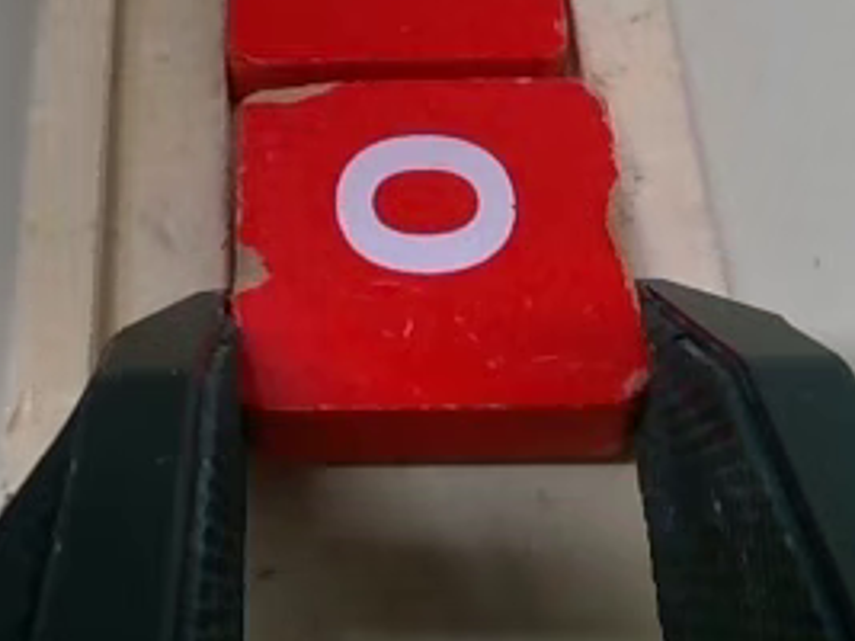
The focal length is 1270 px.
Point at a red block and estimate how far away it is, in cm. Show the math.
Position in the image: (437, 309)
Edge pixels: (238, 272), (622, 272)
Size in the image = 622 - 238 = 384 px
Physical size ≈ 2.9 cm
Distance from the camera = focal length · physical size / size in the image = 1270 · 2.9 / 384 = 9.6 cm
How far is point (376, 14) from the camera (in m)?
0.114
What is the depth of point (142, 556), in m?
0.065
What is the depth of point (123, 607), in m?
0.062
